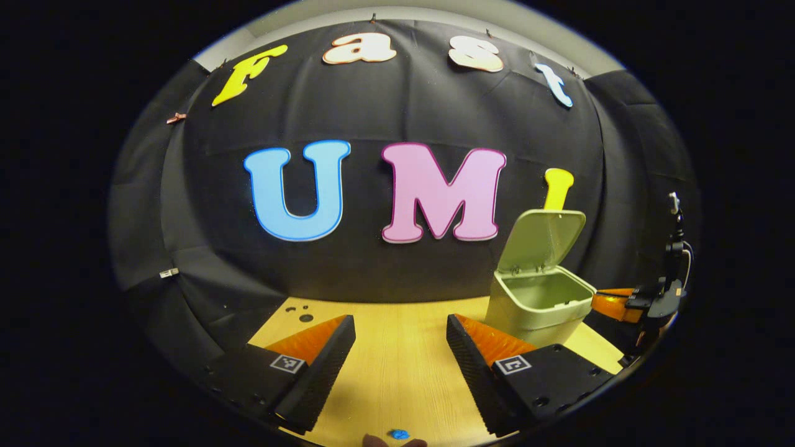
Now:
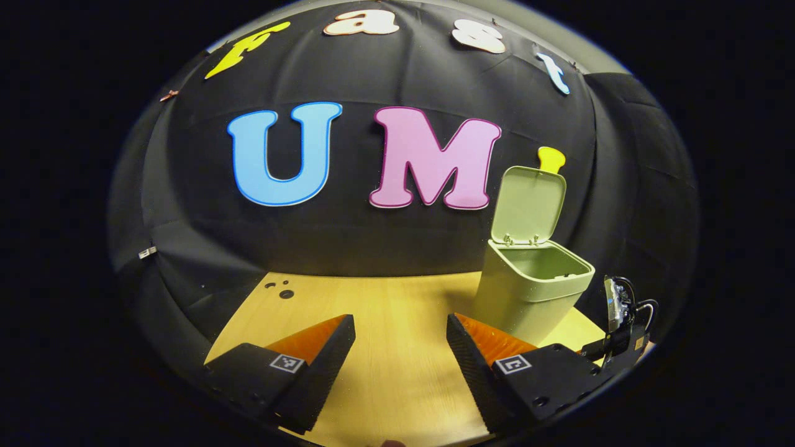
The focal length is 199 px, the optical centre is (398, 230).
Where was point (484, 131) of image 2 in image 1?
[490, 161]
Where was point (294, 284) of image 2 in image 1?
[313, 309]
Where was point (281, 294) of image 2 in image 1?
[301, 318]
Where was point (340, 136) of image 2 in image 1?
[350, 173]
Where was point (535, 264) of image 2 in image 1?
[541, 290]
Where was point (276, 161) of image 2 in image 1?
[293, 199]
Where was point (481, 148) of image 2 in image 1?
[487, 178]
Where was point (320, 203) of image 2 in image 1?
[336, 237]
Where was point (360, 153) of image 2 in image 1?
[371, 191]
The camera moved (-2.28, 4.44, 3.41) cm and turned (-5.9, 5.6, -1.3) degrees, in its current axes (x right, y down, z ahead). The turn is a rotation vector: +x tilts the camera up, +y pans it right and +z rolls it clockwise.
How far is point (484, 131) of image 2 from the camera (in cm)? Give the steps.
Match in image 1: (490, 161)
Lens distortion: too large to triangulate
Depth ≈ 44.1 cm
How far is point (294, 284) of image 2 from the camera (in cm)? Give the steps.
Match in image 1: (313, 309)
Lens distortion: too large to triangulate
Depth ≈ 60.5 cm
